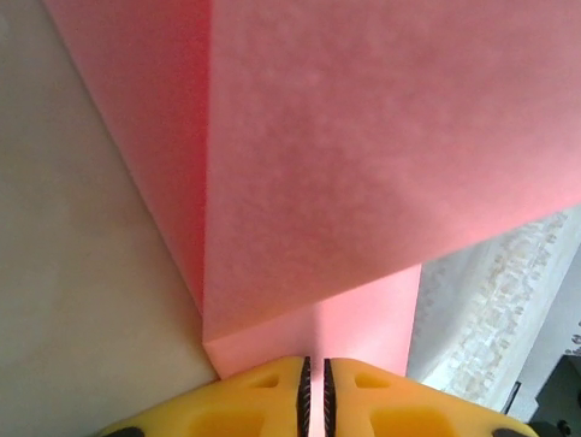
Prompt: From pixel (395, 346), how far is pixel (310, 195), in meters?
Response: 0.077

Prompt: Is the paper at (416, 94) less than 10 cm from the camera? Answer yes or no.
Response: Yes.

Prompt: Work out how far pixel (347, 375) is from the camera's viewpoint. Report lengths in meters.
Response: 0.081

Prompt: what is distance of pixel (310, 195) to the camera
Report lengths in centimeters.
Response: 6.1

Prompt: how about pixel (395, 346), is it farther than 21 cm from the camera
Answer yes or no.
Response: No.

